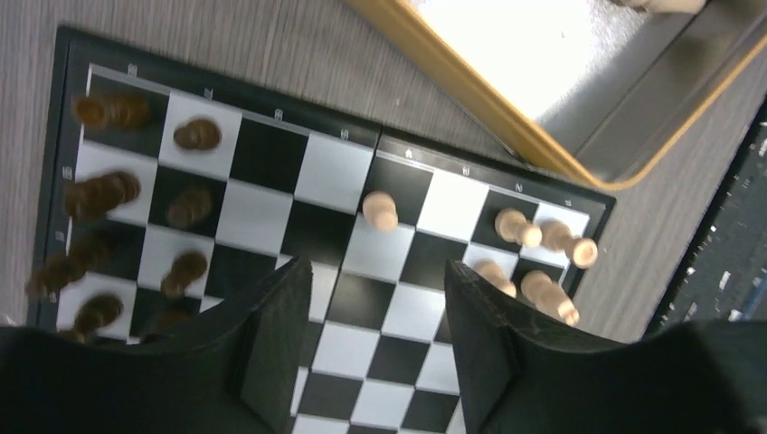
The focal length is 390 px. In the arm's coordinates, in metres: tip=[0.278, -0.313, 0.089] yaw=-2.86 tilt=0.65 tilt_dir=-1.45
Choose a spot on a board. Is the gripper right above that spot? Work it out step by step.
Board: at (302, 157)
Going straight down, the gripper lands at: (363, 228)
Gap right in the image: about -0.029 m
Gap up in the image: about 0.036 m
Image right, in the arm's axes = (cos(yaw), sin(yaw)) = (cos(-2.86), sin(-2.86)) = (-0.961, -0.278)
Image up, in the arm's axes = (-sin(yaw), cos(yaw)) = (0.278, -0.961)
Move = gap right * image right + gap up * image up = -0.029 * (-0.961, -0.278) + 0.036 * (0.278, -0.961) = (0.038, -0.027) m
Goal = tip + move = (0.278, -0.313) + (0.038, -0.027) = (0.316, -0.340) m
Length of the move = sqrt(0.038^2 + (-0.027)^2) = 0.047 m
Lined up (within 0.02 m)? 0.047 >= 0.02, so no
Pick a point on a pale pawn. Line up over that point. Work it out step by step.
Pale pawn: at (517, 231)
Going straight down, the gripper lands at: (363, 228)
Gap right in the image: about 0.075 m
Gap up in the image: about 0.001 m
Image right, in the arm's axes = (cos(yaw), sin(yaw)) = (cos(-2.86), sin(-2.86)) = (-0.961, -0.278)
Image up, in the arm's axes = (-sin(yaw), cos(yaw)) = (0.278, -0.961)
Move = gap right * image right + gap up * image up = 0.075 * (-0.961, -0.278) + 0.001 * (0.278, -0.961) = (-0.072, -0.022) m
Goal = tip + move = (0.278, -0.313) + (-0.072, -0.022) = (0.206, -0.335) m
Length of the move = sqrt((-0.072)^2 + (-0.022)^2) = 0.075 m
Lined up already (within 0.02 m)? 0.075 >= 0.02, so no
